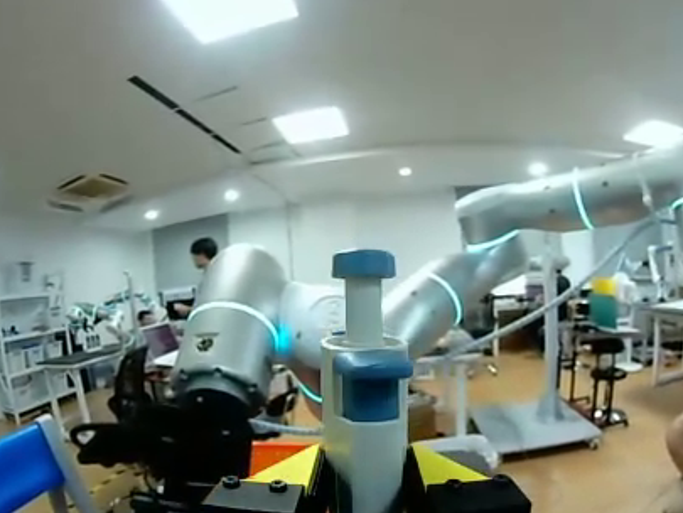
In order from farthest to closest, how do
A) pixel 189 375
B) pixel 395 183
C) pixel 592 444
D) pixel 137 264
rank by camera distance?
pixel 137 264 > pixel 395 183 > pixel 592 444 > pixel 189 375

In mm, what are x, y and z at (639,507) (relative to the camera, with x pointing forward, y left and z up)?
(925, -1437, -1127)

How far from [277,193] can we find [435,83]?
9.947ft

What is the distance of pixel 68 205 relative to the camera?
3657 millimetres

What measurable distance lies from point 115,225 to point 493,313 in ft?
19.056

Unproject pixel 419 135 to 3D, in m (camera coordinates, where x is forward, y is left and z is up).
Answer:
(3.621, -0.801, 1.309)

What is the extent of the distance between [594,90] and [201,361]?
3328 millimetres

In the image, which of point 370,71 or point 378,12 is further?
point 370,71

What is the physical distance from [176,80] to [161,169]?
69.76 inches

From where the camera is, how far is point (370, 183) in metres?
4.973

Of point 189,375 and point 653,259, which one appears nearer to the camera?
point 189,375

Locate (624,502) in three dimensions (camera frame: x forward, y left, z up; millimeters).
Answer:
(1012, -1393, -1135)

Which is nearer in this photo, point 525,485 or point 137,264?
point 525,485

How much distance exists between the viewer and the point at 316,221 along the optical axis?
17.747 feet

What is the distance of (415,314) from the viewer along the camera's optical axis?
46.7 centimetres

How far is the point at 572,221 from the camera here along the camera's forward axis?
1.503 feet

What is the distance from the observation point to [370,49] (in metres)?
2.070

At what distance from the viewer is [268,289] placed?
1.216 ft

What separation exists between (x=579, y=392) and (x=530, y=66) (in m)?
2.846

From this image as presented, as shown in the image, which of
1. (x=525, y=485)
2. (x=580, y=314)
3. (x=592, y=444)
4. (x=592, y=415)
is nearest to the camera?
(x=525, y=485)

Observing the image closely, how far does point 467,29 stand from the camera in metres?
1.798

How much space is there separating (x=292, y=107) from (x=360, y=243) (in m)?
2.832

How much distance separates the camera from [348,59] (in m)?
2.191
